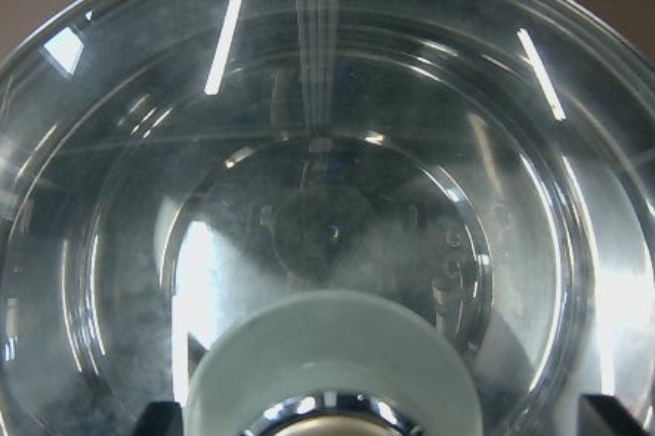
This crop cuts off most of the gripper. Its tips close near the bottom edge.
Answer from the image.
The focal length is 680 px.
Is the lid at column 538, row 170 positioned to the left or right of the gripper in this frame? right
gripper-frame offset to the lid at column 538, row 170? right: 0.062 m; up: 0.049 m; forward: 0.081 m
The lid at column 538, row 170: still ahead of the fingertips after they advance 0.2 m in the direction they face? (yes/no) no
